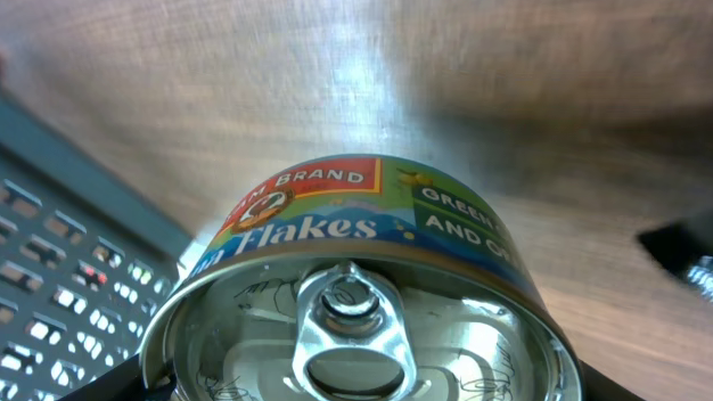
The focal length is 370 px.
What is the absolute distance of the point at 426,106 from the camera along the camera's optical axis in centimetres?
8.2

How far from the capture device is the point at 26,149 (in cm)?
27.4

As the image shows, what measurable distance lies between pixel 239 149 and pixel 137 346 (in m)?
0.283

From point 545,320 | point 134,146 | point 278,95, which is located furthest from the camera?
point 134,146

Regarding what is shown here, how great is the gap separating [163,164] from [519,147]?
0.199 metres

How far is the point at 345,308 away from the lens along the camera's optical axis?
64 mm

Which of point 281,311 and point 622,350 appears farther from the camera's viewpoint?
point 622,350

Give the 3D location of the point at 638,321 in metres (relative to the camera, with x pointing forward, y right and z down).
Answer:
(0.112, 0.087, 0.037)

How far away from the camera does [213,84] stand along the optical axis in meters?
0.117

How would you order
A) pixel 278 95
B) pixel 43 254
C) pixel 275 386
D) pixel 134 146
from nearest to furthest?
pixel 275 386, pixel 278 95, pixel 134 146, pixel 43 254

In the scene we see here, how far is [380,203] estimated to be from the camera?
2.48 inches

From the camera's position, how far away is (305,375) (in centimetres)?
7.3

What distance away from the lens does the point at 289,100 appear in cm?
10.4

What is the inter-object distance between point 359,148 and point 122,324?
0.321 meters

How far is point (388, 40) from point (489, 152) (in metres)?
0.034

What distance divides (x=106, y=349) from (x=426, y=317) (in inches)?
13.71

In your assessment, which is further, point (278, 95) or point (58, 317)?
point (58, 317)

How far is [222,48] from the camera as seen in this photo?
99 mm

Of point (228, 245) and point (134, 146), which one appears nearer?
point (228, 245)

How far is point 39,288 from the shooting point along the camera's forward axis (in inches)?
10.81

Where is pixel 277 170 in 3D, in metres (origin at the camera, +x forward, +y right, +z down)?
(0.146, -0.031, -0.012)

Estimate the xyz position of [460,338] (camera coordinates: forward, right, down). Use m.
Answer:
(0.067, 0.019, 0.025)
